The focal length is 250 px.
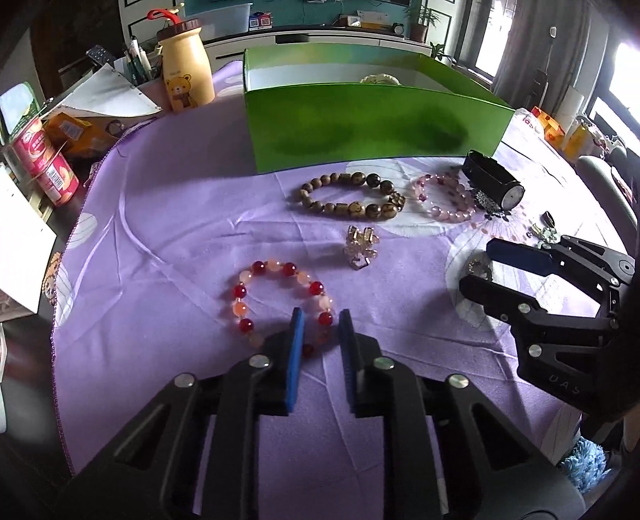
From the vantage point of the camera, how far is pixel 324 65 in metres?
0.28

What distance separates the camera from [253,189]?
17.8 cm

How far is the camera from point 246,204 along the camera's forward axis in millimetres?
170

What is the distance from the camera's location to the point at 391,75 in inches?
11.99

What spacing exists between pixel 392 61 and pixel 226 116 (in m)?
0.27

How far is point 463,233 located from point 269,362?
0.540ft

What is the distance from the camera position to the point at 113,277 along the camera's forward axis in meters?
0.13

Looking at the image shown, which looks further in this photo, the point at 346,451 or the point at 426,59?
the point at 426,59

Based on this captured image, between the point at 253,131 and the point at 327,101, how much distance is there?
56mm

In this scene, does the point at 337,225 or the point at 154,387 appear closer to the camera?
the point at 154,387

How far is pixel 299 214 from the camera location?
0.17m

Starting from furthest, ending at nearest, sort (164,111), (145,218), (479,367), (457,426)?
(164,111) → (145,218) → (479,367) → (457,426)

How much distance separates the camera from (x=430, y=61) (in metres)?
0.26

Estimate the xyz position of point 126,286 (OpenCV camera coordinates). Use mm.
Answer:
(-134, 23, 130)

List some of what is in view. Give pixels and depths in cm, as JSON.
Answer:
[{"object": "yellow jar", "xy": [186, 72], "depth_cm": 22.3}, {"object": "cream watch", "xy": [378, 78], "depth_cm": 25.1}]

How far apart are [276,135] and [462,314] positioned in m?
0.18

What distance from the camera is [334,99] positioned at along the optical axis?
0.482 feet

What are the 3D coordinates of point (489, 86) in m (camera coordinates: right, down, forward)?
(1.777, -1.762, 1.663)
